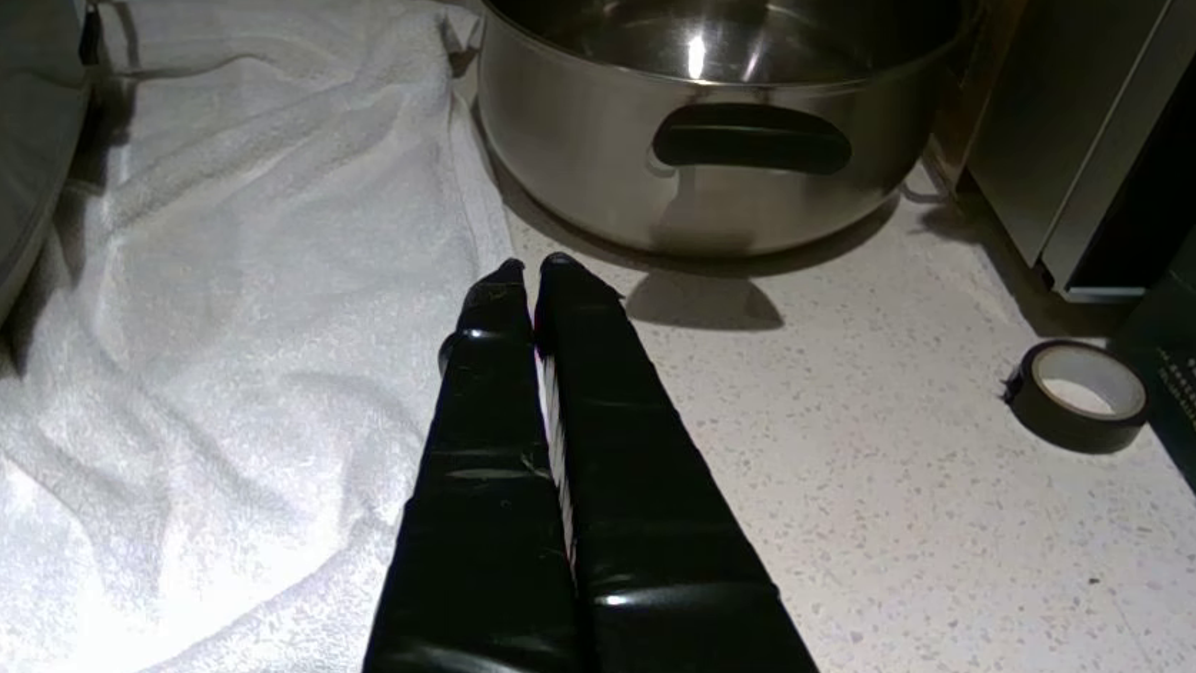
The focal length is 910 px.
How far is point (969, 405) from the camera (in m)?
0.409
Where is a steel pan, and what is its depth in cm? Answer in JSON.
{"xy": [716, 56], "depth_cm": 56.1}
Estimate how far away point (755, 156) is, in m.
0.343
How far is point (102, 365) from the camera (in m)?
0.408
